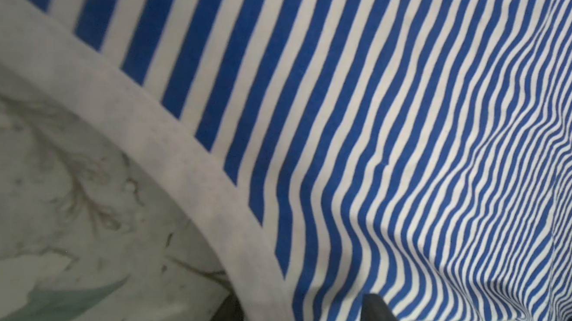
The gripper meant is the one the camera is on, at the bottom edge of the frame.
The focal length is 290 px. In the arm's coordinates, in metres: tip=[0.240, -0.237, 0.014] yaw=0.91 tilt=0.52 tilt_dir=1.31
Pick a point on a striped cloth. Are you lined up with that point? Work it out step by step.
Striped cloth: at (418, 57)
Spot straight below the gripper: (301, 306)
Gap right in the picture ≈ 0.051 m
Gap up in the picture ≈ 0.074 m
Picture right, in the arm's axes = (cos(yaw), sin(yaw)) = (cos(0.91), sin(0.91)) = (0.614, 0.790)
Picture up, in the arm's axes = (-sin(yaw), cos(yaw)) = (-0.790, 0.614)
Move = gap right × picture right + gap up × picture up = 0.051 × (0.614, 0.790) + 0.074 × (-0.790, 0.614) = (-0.027, 0.086) m
New position = tip + move = (0.240, -0.237) + (-0.027, 0.086) = (0.213, -0.151) m
Distance to move = √((-0.027)² + 0.086²) = 0.090 m
Lined up (within 0.02 m)? 0.090 ≥ 0.02, so no
